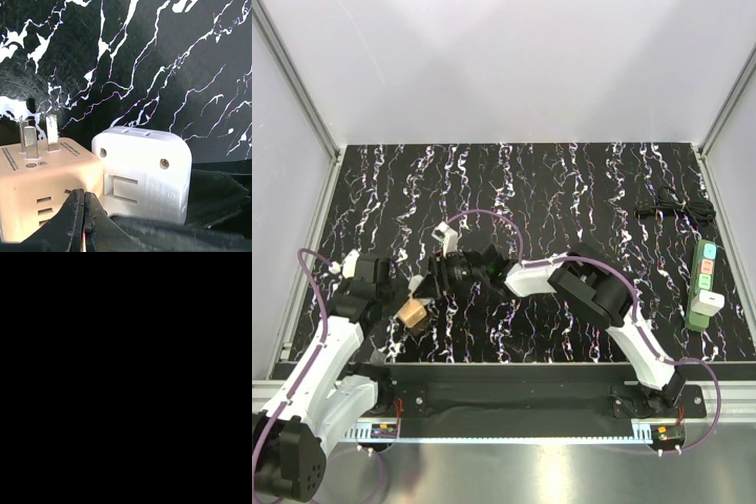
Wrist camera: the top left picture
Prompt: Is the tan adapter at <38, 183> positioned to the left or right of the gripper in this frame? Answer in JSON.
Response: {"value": "left"}

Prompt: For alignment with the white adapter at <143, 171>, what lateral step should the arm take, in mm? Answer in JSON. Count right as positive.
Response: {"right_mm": 32}

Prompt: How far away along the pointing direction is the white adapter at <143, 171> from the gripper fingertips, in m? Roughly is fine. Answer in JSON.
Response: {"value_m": 0.02}

